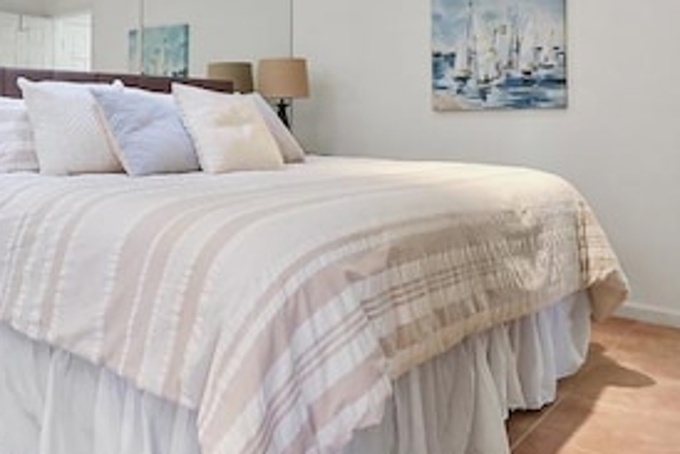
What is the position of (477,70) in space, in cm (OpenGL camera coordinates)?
(79, 94, -404)

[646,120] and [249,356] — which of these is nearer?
[249,356]

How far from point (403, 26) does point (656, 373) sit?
2341mm

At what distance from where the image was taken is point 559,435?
2.41 metres

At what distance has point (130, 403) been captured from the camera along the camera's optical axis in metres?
1.58

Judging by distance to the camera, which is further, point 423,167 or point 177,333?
point 423,167

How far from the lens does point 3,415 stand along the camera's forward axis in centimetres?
195

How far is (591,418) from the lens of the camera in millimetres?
2561

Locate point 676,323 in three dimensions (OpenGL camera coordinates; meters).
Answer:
(1.58, -0.42, -3.72)

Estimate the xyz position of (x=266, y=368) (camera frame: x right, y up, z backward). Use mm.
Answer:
(-143, -248, -1274)

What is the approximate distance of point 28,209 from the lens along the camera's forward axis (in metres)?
1.83

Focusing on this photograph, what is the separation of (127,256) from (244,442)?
1.70 feet

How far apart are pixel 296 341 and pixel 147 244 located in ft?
1.41

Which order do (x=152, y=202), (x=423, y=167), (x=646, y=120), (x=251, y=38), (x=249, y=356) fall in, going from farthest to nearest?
(x=251, y=38)
(x=646, y=120)
(x=423, y=167)
(x=152, y=202)
(x=249, y=356)

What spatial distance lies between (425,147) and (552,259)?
2.01 meters

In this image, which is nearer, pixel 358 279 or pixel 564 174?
pixel 358 279

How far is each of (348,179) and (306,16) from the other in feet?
9.00

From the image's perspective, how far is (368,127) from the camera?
178 inches

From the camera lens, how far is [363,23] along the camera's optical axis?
4.42 metres

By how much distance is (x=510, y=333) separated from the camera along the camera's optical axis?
2386mm

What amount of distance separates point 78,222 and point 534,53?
295 cm

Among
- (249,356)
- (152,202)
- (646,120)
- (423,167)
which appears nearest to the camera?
(249,356)

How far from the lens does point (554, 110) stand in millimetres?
3873
